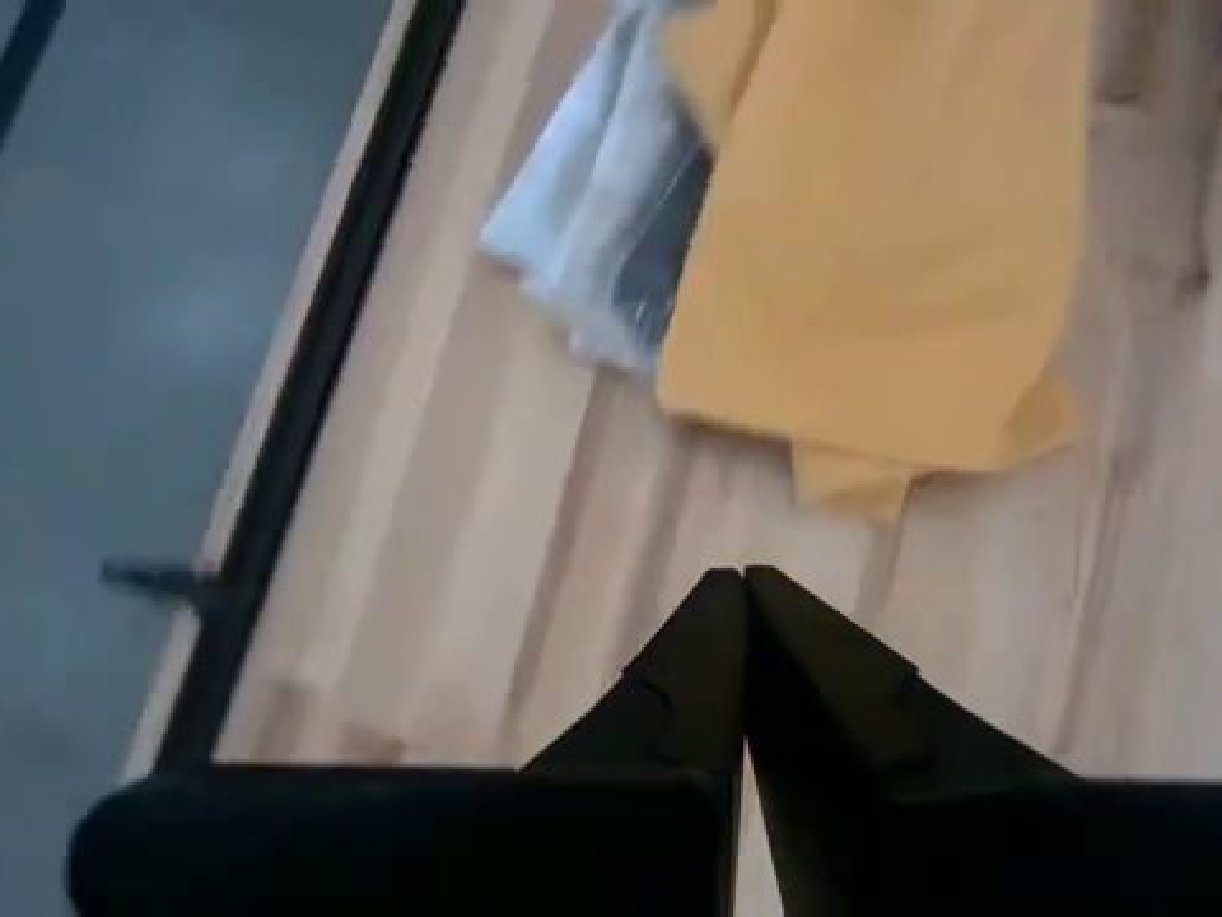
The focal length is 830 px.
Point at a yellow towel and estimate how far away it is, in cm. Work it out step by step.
Position in the image: (894, 110)
Opposite edges: (691, 254), (1075, 263)
Size in the image = sqrt((1075 - 691)^2 + (263 - 254)^2) = 384 px
Actual size: about 18.0 cm
Depth = focal length * actual size / size in the image = 830 * 18.0 / 384 = 38.9 cm
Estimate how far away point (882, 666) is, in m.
0.075
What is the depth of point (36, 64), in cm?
145.4
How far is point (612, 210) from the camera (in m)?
0.460
